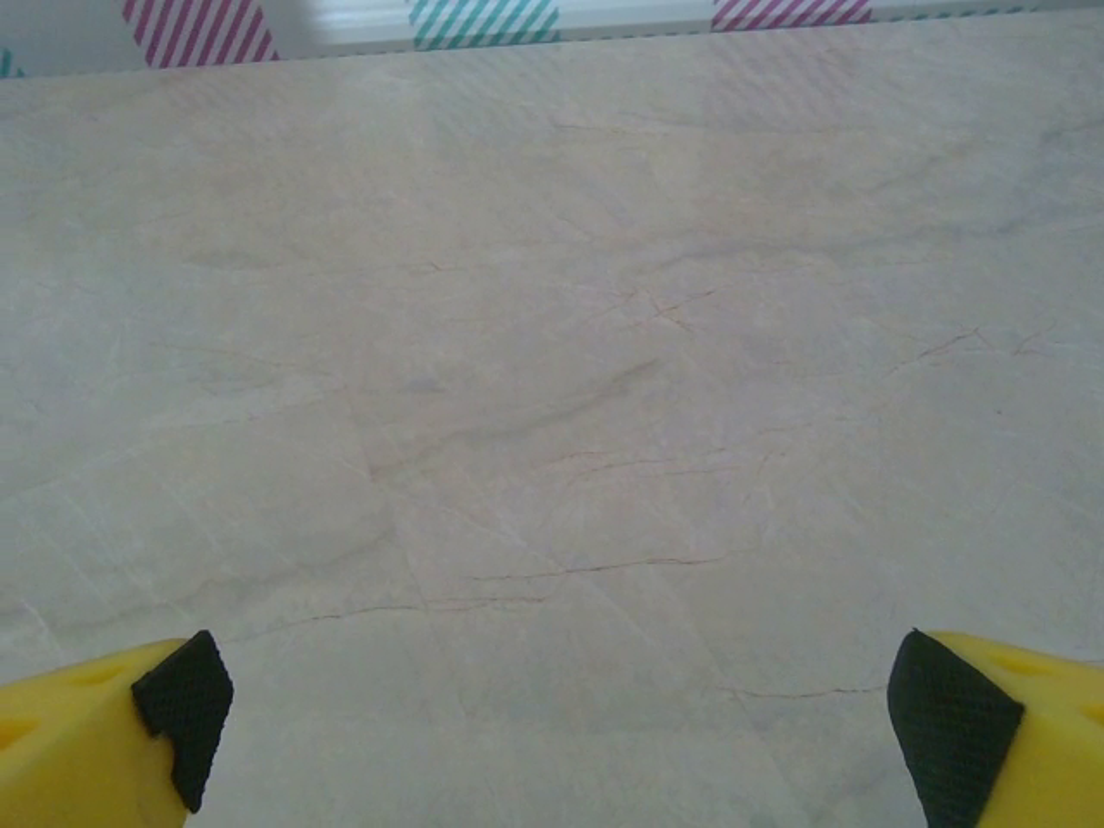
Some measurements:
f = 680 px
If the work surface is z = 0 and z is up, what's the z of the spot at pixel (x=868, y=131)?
0 millimetres.
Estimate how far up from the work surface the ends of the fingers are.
67 millimetres.
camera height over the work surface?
161 millimetres.
